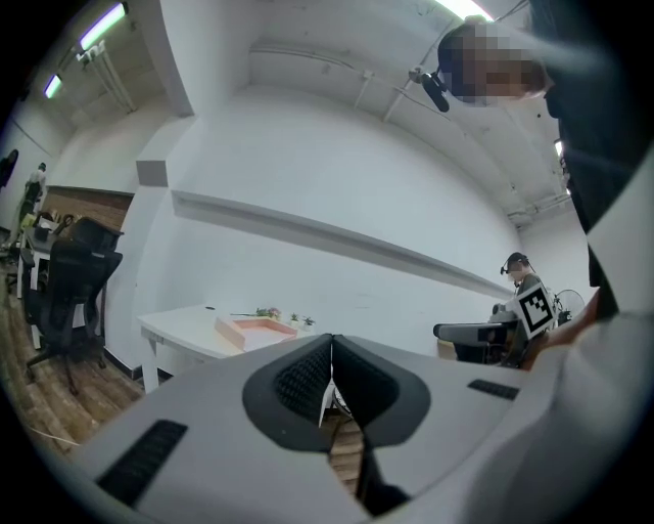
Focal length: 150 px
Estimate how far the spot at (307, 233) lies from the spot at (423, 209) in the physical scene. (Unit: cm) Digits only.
113.3
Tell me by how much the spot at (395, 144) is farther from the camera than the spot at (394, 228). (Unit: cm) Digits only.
21.8
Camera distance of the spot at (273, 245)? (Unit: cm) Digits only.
108.4
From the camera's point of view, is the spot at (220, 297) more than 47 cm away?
yep
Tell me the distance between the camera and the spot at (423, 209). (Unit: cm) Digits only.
131.7
